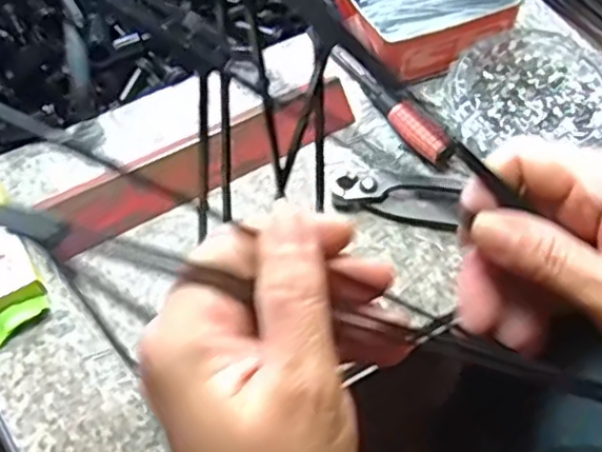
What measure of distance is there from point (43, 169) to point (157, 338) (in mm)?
343

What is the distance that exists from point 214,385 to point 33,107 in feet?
1.247

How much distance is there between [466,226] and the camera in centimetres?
26.0

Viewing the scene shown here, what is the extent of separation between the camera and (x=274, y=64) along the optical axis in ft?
1.896

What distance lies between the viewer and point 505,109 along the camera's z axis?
1.712 ft

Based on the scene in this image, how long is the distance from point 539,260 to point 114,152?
351 mm

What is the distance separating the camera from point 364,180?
48.4 cm

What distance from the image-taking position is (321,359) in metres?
0.208

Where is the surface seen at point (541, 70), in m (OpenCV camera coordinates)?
(0.186, -0.121, 0.538)

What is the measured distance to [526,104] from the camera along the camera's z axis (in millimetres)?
525

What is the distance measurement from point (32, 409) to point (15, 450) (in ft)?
0.091

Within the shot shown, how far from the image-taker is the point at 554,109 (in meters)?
0.522

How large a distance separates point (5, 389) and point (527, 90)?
0.413 metres

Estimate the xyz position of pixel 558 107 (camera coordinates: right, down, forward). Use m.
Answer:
(0.192, -0.089, 0.522)

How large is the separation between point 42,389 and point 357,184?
236 mm

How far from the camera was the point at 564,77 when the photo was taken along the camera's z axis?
0.532 meters

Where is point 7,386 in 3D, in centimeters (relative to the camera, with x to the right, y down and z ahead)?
(-17.4, 9.4, 43.3)

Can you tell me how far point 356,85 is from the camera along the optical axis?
0.550 meters
